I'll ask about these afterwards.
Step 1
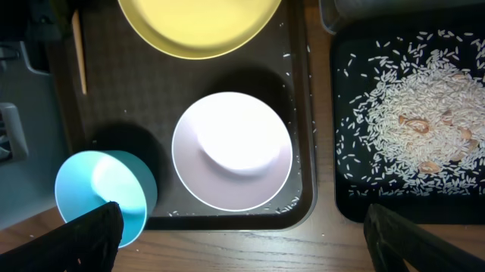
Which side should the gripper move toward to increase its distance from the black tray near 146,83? right
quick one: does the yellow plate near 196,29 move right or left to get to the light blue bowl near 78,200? left
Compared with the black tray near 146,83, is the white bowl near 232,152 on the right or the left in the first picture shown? right
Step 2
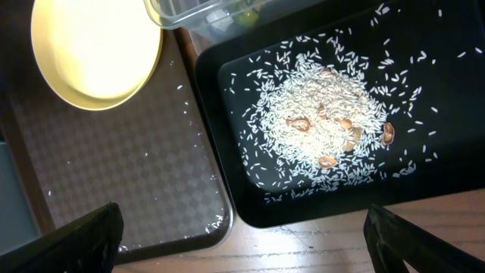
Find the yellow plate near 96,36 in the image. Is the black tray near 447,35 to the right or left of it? right
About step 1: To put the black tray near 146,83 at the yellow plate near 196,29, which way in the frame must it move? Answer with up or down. up
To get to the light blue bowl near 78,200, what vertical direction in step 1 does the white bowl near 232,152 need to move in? down
